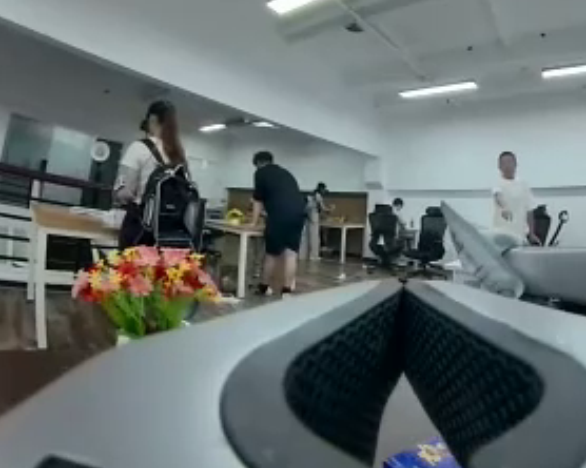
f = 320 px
Q: How distant is point (x=572, y=110) from point (x=230, y=186) in m? Reply in plain English.
A: approx 6.66 m
Q: Which has the larger depth value, point (x=230, y=186) or point (x=205, y=313)? Reply in plain English.
A: Point (x=230, y=186) is more distant.
Q: I'd like to know which is nearer the camera: point (x=456, y=9) or point (x=572, y=110). Reply in plain English.
A: Point (x=456, y=9), it seems.
Q: I need the actual distance from point (x=441, y=7) to point (x=154, y=81), not the on-screen one. Measure in m. Reply in plain English.
A: ~3.30 m
Q: How far from the camera would you say point (x=154, y=81) is in m? Reply in plain English.
A: 3.10 m, roughly.
Q: How far is point (x=441, y=7) from where the picture was taken in m? Reply in plain English.
A: About 2.69 m.
